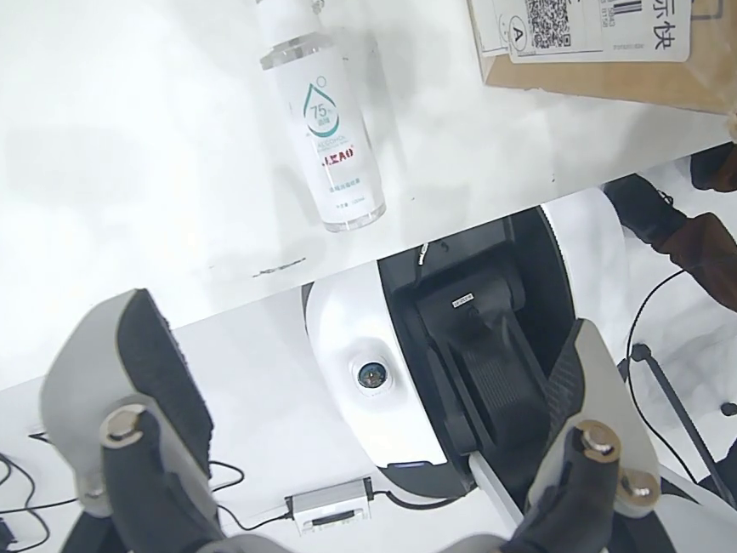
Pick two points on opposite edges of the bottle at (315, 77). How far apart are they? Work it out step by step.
Physical span ~ 3.5 cm
Endpoints: (277, 92), (344, 66)
Apparent span = sqrt((344 - 277)**2 + (92 - 66)**2) = 72 px
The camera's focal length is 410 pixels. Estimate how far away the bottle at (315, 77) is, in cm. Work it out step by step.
Depth = focal length * physical span / apparent span = 410 * 3.5 / 72 = 19.9 cm
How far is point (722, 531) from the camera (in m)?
0.36
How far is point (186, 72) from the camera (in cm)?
20.6
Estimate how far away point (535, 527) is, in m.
0.07
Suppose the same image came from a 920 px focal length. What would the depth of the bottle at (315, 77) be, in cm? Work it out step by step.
Depth = focal length * physical span / apparent span = 920 * 3.5 / 72 = 44.7 cm
